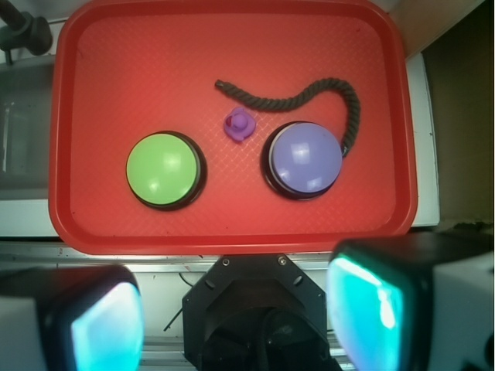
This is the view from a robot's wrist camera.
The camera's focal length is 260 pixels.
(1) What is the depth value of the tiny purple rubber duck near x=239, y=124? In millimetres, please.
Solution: Looks like 263 millimetres.
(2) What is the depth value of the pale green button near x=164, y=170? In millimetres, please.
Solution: Looks like 252 millimetres.
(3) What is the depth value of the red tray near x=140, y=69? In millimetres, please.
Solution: Looks like 290 millimetres.
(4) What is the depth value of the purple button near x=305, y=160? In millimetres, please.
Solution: Looks like 252 millimetres.
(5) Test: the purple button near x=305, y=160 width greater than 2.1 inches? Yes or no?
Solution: yes
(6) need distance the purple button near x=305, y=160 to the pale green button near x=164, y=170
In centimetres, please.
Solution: The distance is about 14.0 centimetres.
